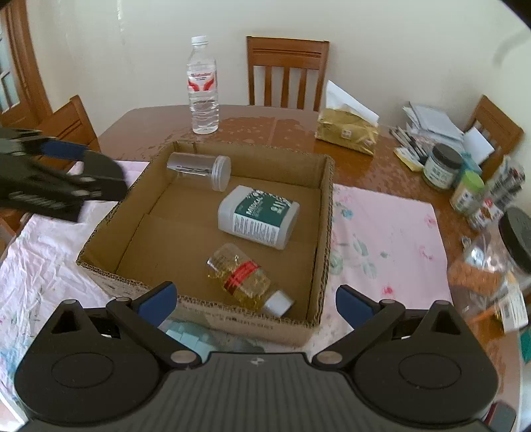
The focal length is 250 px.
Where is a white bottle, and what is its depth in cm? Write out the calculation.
Position in the image: (259, 218)
Opposite edges: (220, 204), (292, 227)
Apparent span = √((292 − 220)² + (227 − 204)²) = 76 px
Actual span ≈ 8.5 cm
Depth = focal length × actual span / apparent span = 250 × 8.5 / 76 = 28.0 cm
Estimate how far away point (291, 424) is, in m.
0.035
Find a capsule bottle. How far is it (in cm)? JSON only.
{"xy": [247, 277], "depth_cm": 22.4}
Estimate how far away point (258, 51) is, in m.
0.923
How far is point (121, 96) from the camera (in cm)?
121.8
